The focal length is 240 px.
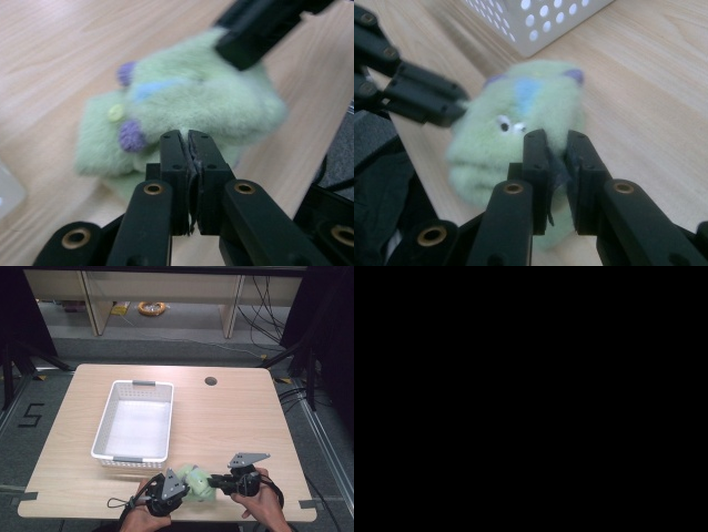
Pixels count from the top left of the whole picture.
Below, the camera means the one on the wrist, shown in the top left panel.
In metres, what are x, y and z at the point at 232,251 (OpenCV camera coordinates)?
(0.016, 0.033, 0.068)

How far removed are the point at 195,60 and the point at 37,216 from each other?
134 millimetres

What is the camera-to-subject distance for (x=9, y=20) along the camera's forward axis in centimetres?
26.1

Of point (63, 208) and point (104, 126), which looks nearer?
point (104, 126)

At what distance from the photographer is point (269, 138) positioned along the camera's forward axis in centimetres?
18.5

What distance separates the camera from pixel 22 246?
0.449 ft

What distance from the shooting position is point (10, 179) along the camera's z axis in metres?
0.134

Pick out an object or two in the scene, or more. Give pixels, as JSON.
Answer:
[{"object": "plush toy", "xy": [196, 104]}]

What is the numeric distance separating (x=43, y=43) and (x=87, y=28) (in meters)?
0.049

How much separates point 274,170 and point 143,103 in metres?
0.115

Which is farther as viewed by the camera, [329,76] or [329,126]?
[329,76]

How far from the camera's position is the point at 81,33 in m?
0.251

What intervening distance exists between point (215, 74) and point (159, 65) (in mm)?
31

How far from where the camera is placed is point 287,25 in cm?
11.5

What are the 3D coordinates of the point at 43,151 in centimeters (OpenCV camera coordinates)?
(-9.9, 1.4, 17.2)

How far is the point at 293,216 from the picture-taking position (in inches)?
6.09

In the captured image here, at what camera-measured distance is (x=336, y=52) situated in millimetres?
240
